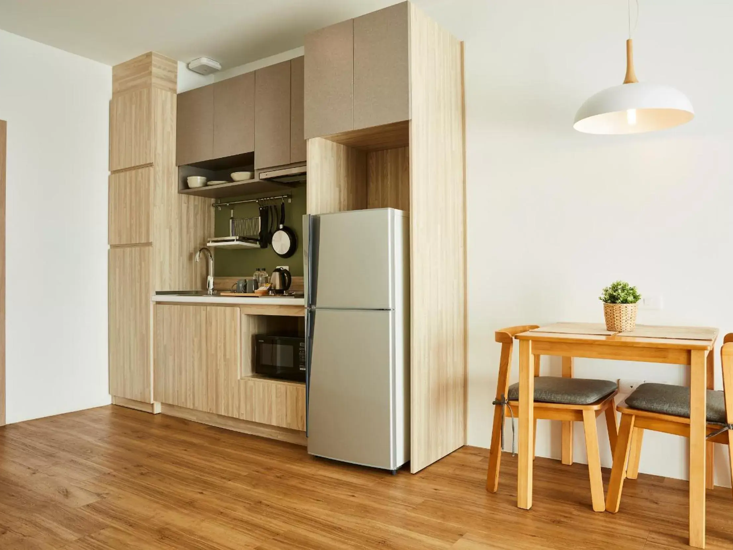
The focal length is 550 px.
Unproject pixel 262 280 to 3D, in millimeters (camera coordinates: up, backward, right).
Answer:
(-46, -4253, -802)

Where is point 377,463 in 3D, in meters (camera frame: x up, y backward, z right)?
(-0.99, -2.88, 0.06)

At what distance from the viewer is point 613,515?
7.60ft

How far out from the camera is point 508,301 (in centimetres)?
321

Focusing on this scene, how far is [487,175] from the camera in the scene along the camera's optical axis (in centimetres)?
330

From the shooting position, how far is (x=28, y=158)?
161 inches

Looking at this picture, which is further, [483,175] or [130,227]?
[130,227]

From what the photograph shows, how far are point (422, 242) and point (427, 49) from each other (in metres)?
1.08

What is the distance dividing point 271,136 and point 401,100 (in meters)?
1.29

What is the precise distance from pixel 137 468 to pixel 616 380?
8.55ft

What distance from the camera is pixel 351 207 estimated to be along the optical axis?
3625 millimetres

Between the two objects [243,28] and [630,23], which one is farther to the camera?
[243,28]

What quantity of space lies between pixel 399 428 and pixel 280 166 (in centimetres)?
200

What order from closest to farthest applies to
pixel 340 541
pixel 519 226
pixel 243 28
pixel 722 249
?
pixel 340 541, pixel 722 249, pixel 519 226, pixel 243 28

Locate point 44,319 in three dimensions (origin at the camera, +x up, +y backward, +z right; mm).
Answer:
(-335, -4173, -2424)

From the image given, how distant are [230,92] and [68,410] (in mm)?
2742

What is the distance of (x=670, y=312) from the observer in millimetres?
2733

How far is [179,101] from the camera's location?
14.7ft

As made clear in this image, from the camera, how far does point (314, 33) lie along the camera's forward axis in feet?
10.8

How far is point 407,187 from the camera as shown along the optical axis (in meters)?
3.57

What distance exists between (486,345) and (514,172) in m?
1.05

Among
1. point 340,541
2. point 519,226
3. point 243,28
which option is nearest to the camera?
point 340,541

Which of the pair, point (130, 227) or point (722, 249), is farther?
point (130, 227)
